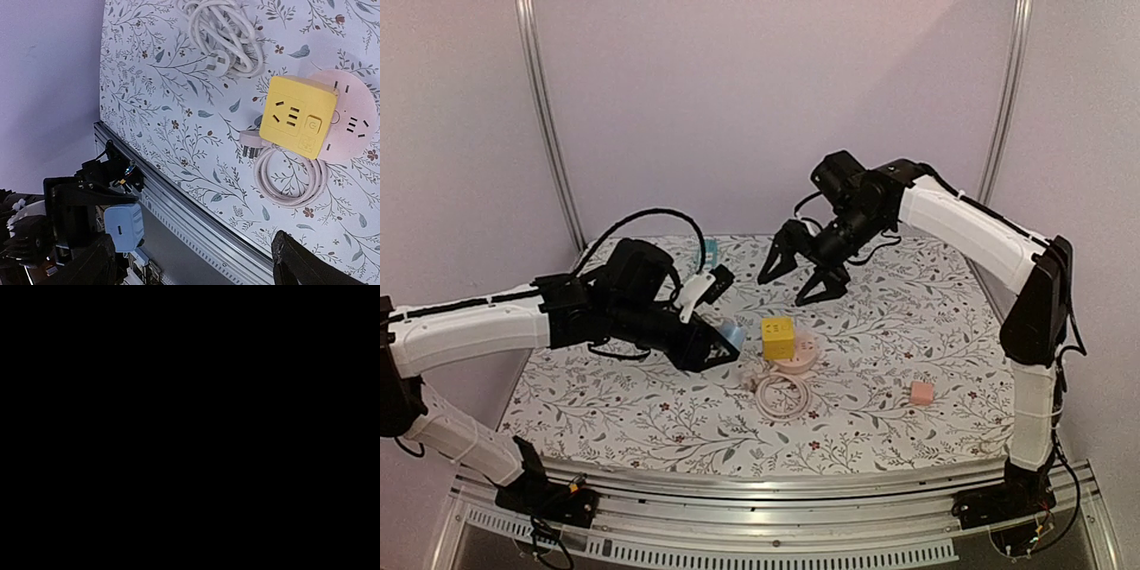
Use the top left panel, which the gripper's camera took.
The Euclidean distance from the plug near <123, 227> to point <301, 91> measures 186 mm.
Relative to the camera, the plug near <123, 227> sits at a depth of 160 mm.
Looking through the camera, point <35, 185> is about 576 mm away.
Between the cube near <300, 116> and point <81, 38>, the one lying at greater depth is point <81, 38>.
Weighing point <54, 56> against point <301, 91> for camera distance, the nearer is point <301, 91>.
